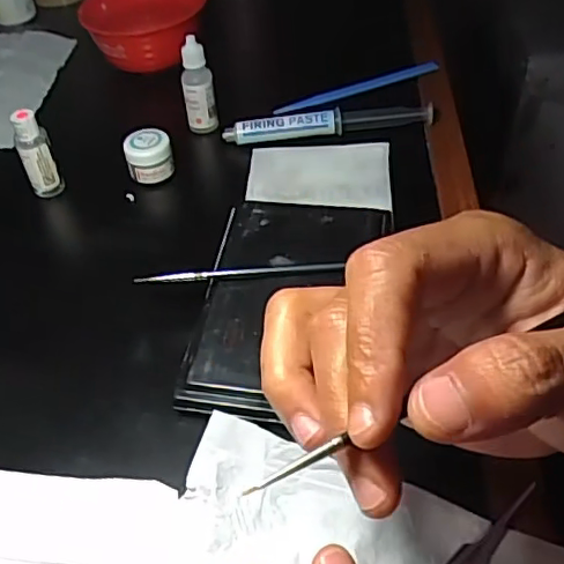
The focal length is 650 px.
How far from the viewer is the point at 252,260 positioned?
375mm

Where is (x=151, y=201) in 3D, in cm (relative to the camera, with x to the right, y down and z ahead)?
(-9.3, -5.7, 46.0)

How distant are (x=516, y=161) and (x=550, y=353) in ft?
3.816

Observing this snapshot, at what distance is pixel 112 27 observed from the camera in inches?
23.33

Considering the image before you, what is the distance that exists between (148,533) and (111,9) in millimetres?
477

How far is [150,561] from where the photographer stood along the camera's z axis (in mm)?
265

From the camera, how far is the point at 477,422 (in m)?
0.161

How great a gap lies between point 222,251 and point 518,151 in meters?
0.983

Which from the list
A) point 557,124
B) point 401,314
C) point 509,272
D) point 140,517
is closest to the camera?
point 401,314

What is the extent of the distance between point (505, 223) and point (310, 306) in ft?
0.206

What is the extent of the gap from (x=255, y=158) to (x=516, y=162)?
905 millimetres

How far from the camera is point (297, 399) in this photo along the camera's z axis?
19.1 cm

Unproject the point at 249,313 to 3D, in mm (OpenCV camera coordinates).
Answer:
(-18, 17, 345)

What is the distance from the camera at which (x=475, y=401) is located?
0.527ft

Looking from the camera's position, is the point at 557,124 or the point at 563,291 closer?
the point at 563,291

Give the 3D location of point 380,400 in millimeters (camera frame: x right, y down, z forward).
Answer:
(24, 30, 161)

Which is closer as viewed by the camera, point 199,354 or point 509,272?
point 509,272

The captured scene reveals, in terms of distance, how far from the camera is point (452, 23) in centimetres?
109.1

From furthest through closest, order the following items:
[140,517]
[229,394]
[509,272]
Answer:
[229,394]
[140,517]
[509,272]

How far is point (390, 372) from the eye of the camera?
16.3 cm

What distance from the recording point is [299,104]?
52.3 centimetres

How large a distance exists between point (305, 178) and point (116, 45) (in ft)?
0.702

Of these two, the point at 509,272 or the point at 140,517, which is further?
the point at 140,517
